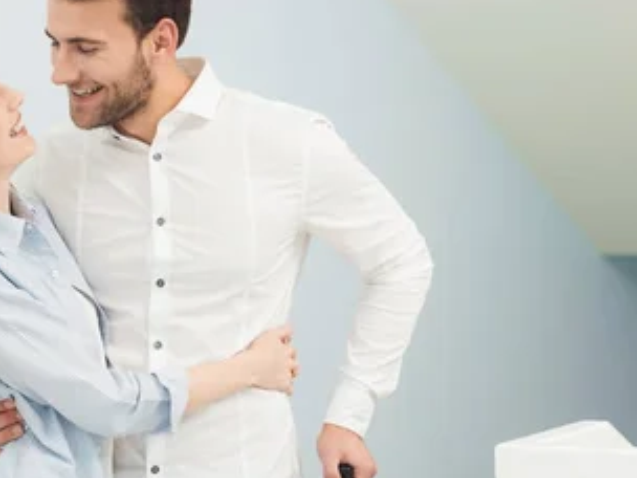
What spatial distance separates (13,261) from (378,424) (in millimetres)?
1729

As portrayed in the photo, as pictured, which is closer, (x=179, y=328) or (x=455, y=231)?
(x=179, y=328)

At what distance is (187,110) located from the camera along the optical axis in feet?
5.86

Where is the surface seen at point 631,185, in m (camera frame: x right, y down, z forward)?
(0.89, -0.15, 4.13)

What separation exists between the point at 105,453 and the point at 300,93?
4.56 feet

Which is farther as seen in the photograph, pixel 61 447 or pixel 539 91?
pixel 539 91

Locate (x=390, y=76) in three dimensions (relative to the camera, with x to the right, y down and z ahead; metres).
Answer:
(0.17, -0.37, 3.30)

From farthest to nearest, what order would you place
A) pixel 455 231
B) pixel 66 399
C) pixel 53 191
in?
pixel 455 231 > pixel 53 191 > pixel 66 399

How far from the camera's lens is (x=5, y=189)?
166 cm

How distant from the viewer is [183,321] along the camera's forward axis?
1774 millimetres

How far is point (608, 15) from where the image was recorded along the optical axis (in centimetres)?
330

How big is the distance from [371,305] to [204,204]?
0.94ft

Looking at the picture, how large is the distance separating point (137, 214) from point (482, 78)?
1954mm

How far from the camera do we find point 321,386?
2.95 m

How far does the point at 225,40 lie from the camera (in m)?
2.73

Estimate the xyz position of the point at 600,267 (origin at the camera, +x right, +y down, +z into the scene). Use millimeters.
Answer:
(888, 90, 4578)

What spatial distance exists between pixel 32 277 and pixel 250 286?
0.32m

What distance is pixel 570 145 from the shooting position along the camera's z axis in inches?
154

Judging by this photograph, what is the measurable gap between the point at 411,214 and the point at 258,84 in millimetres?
682

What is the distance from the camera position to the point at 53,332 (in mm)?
1546

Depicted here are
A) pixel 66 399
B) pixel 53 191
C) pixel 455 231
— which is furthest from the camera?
pixel 455 231

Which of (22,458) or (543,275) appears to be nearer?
(22,458)

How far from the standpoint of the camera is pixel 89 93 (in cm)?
173
